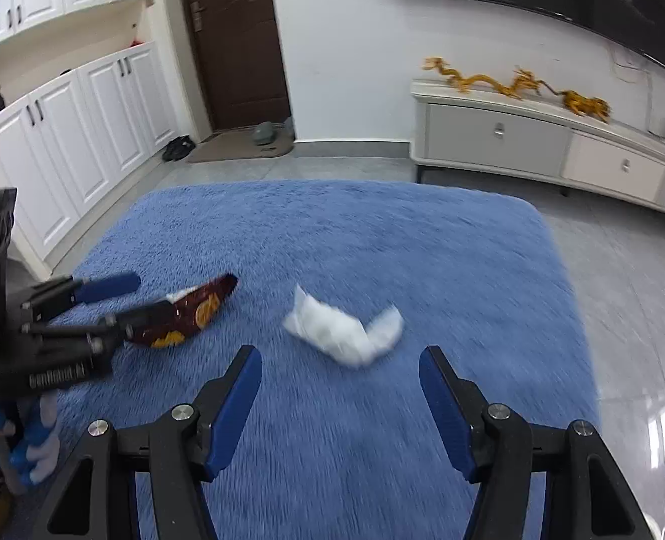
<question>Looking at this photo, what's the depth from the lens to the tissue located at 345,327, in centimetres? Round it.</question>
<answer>18 cm</answer>
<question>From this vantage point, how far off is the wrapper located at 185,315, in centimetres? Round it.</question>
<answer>21 cm</answer>
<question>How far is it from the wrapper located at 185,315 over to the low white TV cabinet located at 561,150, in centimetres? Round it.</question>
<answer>129 cm</answer>
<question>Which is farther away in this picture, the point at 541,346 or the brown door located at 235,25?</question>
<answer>the brown door located at 235,25</answer>
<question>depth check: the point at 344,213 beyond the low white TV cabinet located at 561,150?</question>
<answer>no</answer>
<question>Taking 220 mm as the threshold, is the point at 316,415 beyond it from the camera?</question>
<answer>no</answer>
